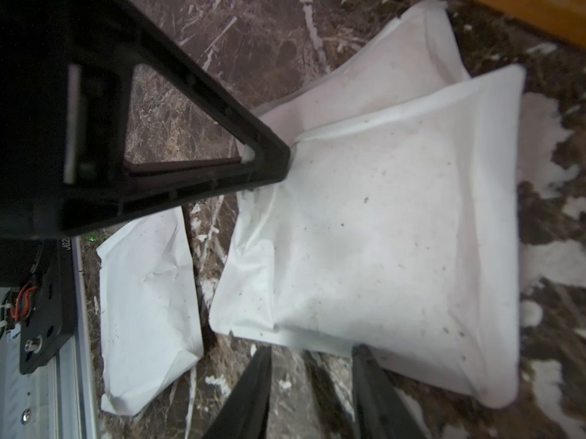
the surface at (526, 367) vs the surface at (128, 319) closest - The surface at (526, 367)
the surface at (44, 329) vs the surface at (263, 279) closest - The surface at (263, 279)
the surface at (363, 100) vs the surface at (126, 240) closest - The surface at (363, 100)
